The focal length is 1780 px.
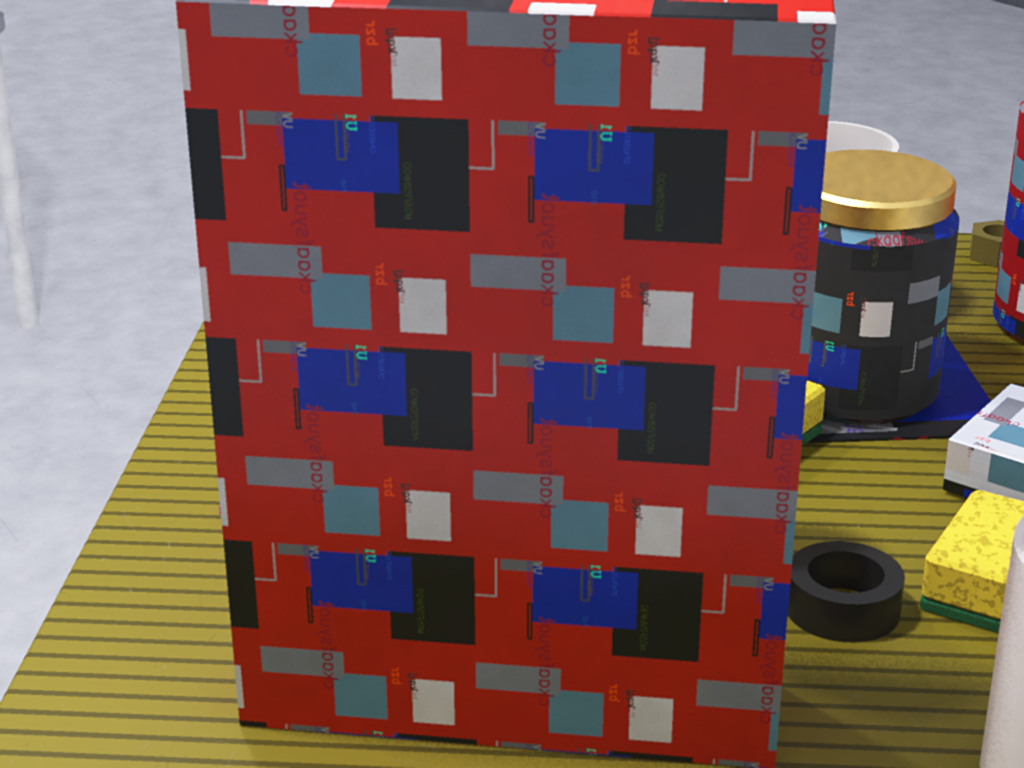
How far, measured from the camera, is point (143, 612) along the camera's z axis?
2.475 feet

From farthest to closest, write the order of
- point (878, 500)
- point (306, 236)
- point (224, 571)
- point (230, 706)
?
point (878, 500), point (224, 571), point (230, 706), point (306, 236)

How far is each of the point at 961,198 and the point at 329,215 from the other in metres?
2.612

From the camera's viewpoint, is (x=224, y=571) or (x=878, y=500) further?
(x=878, y=500)

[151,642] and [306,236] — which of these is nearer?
[306,236]

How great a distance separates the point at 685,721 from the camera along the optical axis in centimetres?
65.6

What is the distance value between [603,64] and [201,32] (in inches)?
5.01

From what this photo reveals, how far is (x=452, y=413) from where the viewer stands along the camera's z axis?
610 mm

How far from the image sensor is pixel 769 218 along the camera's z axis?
564 millimetres

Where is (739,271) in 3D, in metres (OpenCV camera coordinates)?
(0.073, -0.036, 0.573)

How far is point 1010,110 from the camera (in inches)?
136.57

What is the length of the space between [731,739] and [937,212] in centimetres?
31.6

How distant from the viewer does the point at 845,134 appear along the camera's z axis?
99.3 cm

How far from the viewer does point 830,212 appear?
85.4 centimetres

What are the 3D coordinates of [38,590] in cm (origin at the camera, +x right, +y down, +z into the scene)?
(-52.6, 22.9, 197.5)

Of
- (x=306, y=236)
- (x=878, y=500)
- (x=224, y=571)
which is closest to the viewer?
(x=306, y=236)

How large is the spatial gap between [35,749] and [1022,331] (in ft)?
1.894

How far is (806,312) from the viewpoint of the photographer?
57.6cm

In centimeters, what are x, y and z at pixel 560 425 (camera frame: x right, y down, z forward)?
(1.7, 1.4, 60.7)

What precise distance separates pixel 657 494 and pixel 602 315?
2.75 inches

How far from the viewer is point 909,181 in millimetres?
870

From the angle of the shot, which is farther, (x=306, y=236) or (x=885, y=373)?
(x=885, y=373)

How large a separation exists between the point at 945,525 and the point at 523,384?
29.7 centimetres
